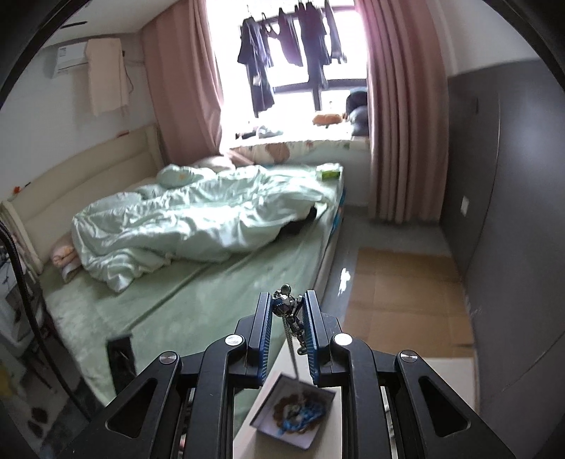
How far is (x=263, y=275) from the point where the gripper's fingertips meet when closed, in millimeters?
510

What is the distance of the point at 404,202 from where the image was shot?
1.373 meters

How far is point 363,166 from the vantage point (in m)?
1.466

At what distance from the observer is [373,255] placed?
1.280m

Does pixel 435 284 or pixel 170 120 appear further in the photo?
pixel 170 120

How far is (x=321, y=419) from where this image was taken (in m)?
0.271

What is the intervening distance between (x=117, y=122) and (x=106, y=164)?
0.462 meters

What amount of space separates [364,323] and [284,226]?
57.5 cm

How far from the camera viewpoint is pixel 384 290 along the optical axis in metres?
1.042

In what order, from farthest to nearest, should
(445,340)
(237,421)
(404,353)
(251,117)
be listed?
1. (251,117)
2. (445,340)
3. (237,421)
4. (404,353)

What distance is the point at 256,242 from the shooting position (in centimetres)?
72.7

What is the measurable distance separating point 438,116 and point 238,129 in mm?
1980

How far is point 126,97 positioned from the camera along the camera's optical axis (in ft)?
4.418

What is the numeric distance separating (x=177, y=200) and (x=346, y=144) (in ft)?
3.929

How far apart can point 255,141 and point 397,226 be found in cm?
141.2

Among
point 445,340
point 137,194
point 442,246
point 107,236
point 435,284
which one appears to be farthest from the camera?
point 442,246

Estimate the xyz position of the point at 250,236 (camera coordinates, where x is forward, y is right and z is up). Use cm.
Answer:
(73.0, -11.8, 2.3)

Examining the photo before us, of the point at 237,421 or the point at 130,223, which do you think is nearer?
the point at 237,421

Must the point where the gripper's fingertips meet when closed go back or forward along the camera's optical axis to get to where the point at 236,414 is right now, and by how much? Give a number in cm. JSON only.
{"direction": "forward", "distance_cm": 17.5}

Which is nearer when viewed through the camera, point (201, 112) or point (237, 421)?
point (237, 421)

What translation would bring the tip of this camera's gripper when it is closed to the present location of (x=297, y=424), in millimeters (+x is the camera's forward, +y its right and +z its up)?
(131, 18, -256)

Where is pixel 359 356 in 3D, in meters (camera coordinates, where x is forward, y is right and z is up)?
(0.066, 0.026, -0.040)

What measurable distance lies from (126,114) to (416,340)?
9.520ft

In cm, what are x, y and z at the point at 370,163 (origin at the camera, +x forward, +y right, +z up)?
(135.5, 59.2, 55.5)

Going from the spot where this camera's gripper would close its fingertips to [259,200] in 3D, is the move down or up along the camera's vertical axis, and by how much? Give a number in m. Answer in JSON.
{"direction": "up", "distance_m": 0.213}

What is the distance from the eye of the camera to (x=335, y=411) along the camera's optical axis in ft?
0.960

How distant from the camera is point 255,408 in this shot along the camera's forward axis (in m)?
0.313
